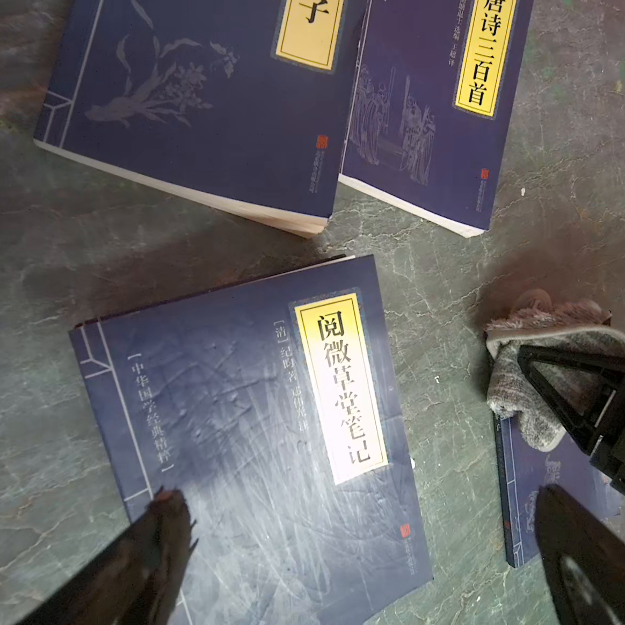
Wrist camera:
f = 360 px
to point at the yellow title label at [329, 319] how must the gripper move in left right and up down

0.016 m to the left, 0.001 m up

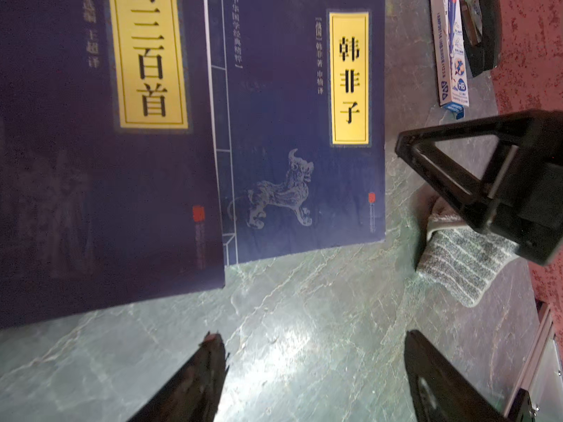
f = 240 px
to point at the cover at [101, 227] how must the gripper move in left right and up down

0.099 m to the left, 0.031 m up

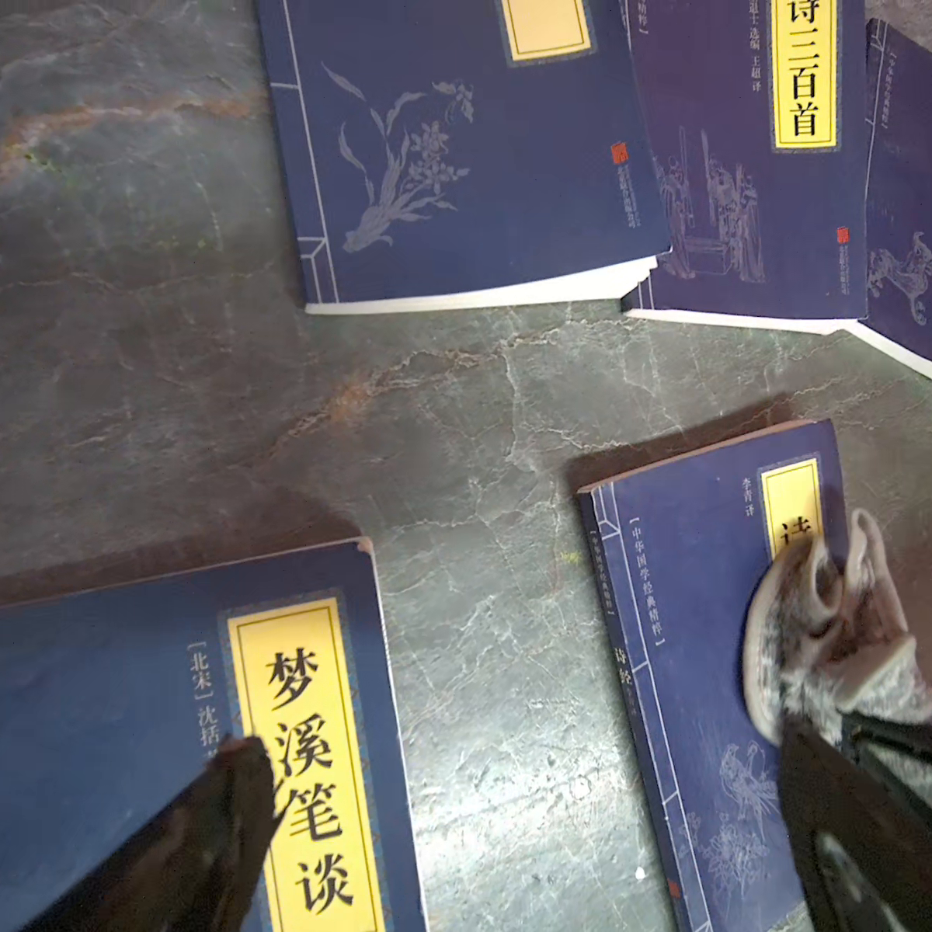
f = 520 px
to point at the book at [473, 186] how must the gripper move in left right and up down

0.019 m to the left, 0.086 m up

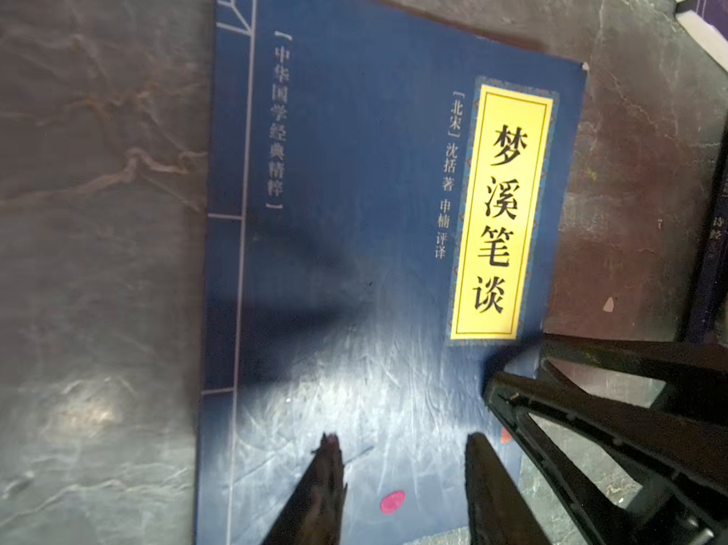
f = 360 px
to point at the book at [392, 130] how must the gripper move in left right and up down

0.004 m to the left, 0.066 m up

